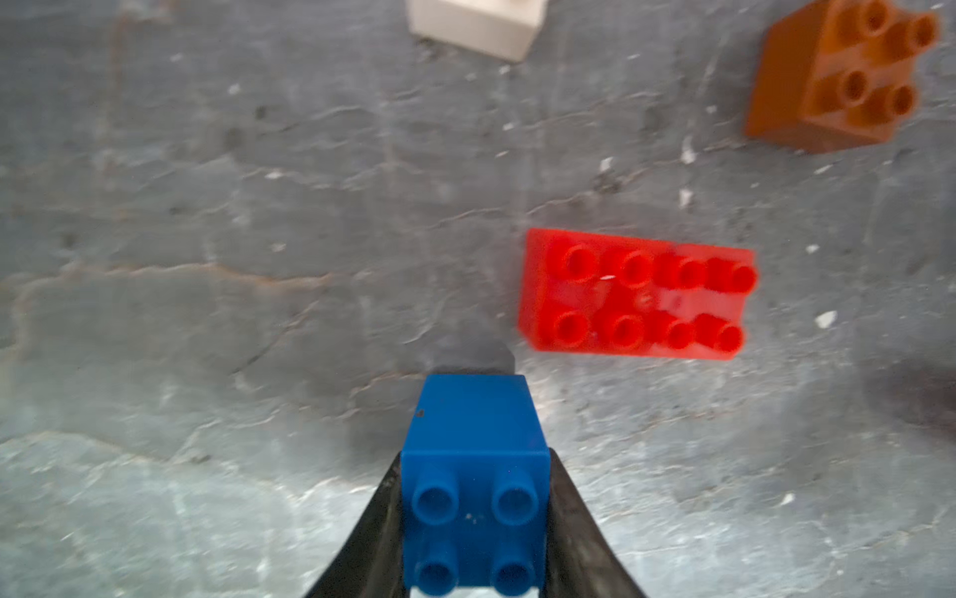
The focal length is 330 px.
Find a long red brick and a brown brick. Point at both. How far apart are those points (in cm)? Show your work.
Long red brick: at (636, 296), depth ≈ 9.4 cm
Brown brick: at (847, 72), depth ≈ 8.8 cm
Difference across the image ≈ 7.7 cm
Depth difference = 9.4 − 8.8 = 0.6 cm
Distance = √(difference across the image² + depth difference²) = √(7.7² + 0.6²) = 7.7 cm
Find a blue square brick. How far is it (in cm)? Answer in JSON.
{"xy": [474, 429], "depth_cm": 7.7}
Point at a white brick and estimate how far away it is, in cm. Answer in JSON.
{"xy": [476, 24], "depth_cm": 8.3}
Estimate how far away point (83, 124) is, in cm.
8.6
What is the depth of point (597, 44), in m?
0.10
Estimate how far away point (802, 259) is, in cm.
12.1
